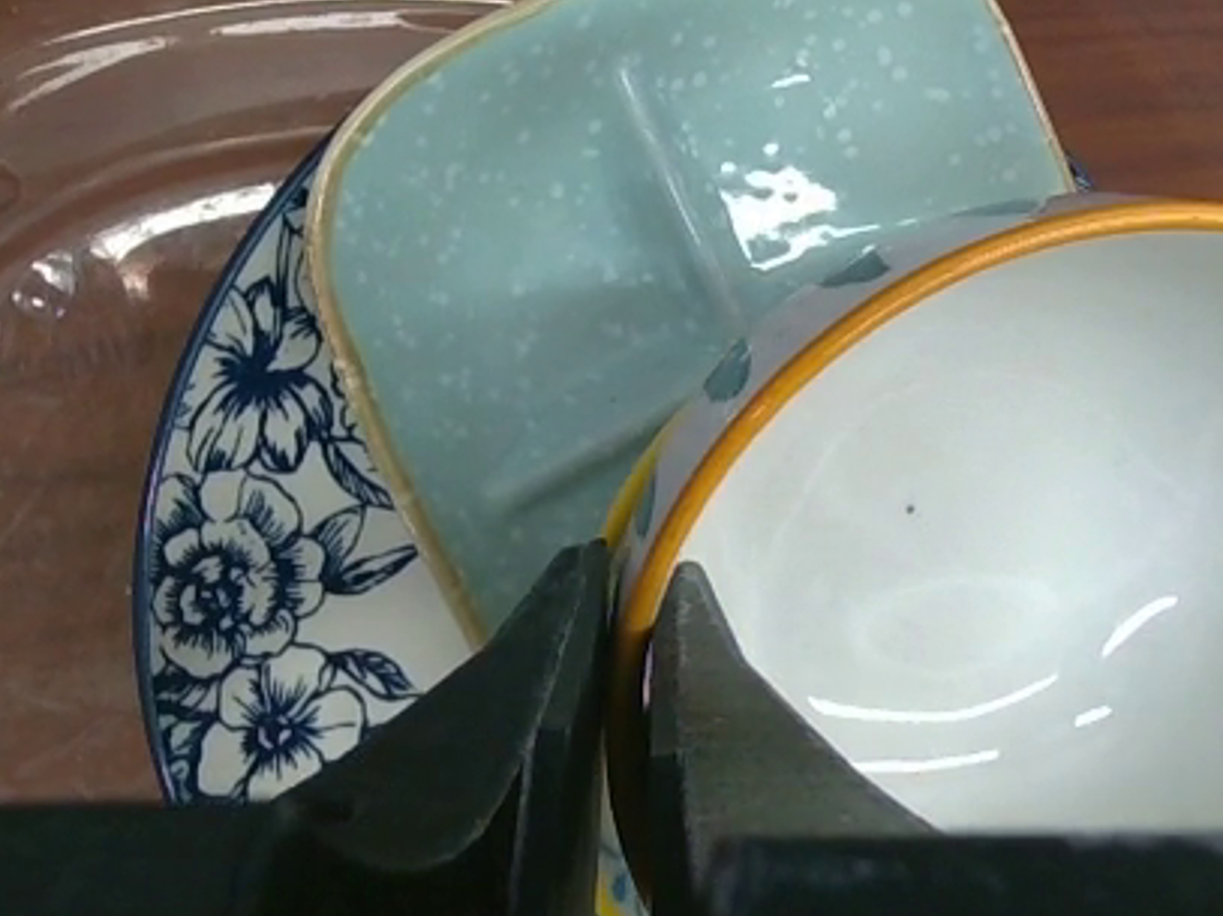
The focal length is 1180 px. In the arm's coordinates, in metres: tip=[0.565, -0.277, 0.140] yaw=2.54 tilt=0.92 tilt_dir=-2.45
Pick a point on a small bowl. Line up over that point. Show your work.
Small bowl: at (581, 196)
Spot straight below the gripper: (542, 543)
Offset right in the image ≈ 0.007 m
Offset up in the image ≈ 0.059 m
Image right, in the arm's axes = (cos(yaw), sin(yaw)) = (cos(2.54), sin(2.54)) = (-0.824, 0.566)
Image up, in the arm's axes = (-sin(yaw), cos(yaw)) = (-0.566, -0.824)
Move = offset right · image right + offset up · image up = 0.007 · (-0.824, 0.566) + 0.059 · (-0.566, -0.824) = (-0.039, -0.045) m
Goal = tip + move = (0.565, -0.277) + (-0.039, -0.045) = (0.526, -0.322) m
Distance to move = √((-0.039)² + (-0.045)²) = 0.060 m
Lined up already (within 0.02 m)? 0.060 ≥ 0.02, so no
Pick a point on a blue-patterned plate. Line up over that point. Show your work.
Blue-patterned plate: at (295, 620)
Spot straight below the gripper: (542, 543)
Offset right in the image ≈ -0.039 m
Offset up in the image ≈ -0.014 m
Image right, in the arm's axes = (cos(yaw), sin(yaw)) = (cos(2.54), sin(2.54)) = (-0.824, 0.566)
Image up, in the arm's axes = (-sin(yaw), cos(yaw)) = (-0.566, -0.824)
Move = offset right · image right + offset up · image up = -0.039 · (-0.824, 0.566) + (-0.014) · (-0.566, -0.824) = (0.040, -0.011) m
Goal = tip + move = (0.565, -0.277) + (0.040, -0.011) = (0.605, -0.288) m
Distance to move = √(0.040² + (-0.011)²) = 0.041 m
Lined up already (within 0.02 m)? 0.041 ≥ 0.02, so no
